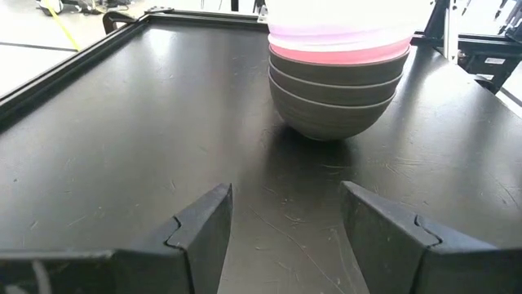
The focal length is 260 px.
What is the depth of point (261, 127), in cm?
36.0
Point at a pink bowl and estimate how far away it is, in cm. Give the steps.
Pixel: (376, 54)
Opposite edges: (281, 56), (406, 49)
Span in pixels = sqrt((406 - 281)**2 + (56 - 49)**2) = 125 px
Actual span ~ 11.3 cm
Depth = focal length * actual span / span in pixels = 260 * 11.3 / 125 = 23.5 cm
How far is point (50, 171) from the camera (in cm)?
28.1
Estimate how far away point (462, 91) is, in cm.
47.7
